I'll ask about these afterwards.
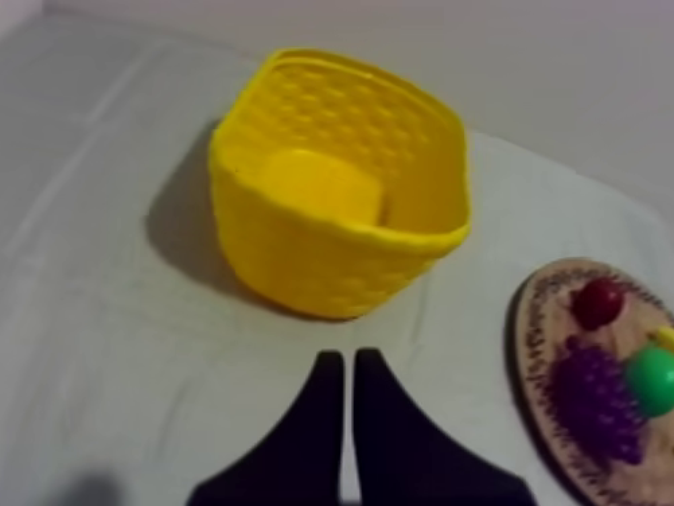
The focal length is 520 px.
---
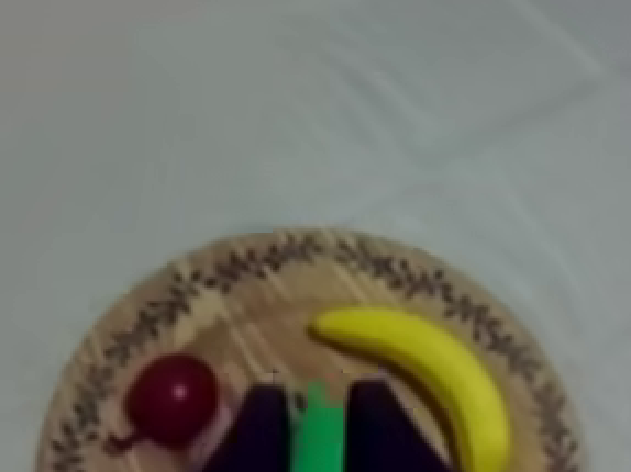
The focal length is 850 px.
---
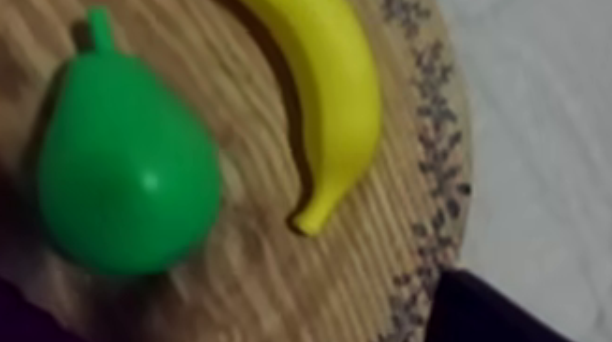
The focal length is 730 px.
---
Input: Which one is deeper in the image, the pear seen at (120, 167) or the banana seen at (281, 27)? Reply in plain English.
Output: Between the banana seen at (281, 27) and the pear seen at (120, 167), the one lying at greater depth is the banana.
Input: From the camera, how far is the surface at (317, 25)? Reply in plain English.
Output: The estimated depth of the surface at (317, 25) from the camera is 28 cm.
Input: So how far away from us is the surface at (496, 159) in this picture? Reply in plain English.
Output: From the look of it, the surface at (496, 159) is 36 cm from the camera.
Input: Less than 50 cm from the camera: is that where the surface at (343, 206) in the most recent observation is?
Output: yes
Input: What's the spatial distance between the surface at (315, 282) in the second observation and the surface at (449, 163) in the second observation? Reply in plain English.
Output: A straight line from the surface at (315, 282) in the second observation to the surface at (449, 163) in the second observation would be 15 cm long.
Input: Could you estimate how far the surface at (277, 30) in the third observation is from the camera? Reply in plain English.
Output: The surface at (277, 30) in the third observation sits 29 cm from the camera.
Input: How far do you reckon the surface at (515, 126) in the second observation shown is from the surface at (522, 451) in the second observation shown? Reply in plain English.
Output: As the crow flies, the surface at (515, 126) in the second observation shown to the surface at (522, 451) in the second observation shown is 27 cm.
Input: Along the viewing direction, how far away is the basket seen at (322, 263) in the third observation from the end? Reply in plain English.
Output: From the look of it, the basket seen at (322, 263) in the third observation from the end is 35 cm from the camera.
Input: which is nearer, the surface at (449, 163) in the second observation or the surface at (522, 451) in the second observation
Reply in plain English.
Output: Between the surface at (449, 163) in the second observation and the surface at (522, 451) in the second observation, the lens is nearest to the surface at (522, 451) in the second observation.
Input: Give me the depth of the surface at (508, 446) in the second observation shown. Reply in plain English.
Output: The range from the camera to the surface at (508, 446) in the second observation shown is 50 cm.
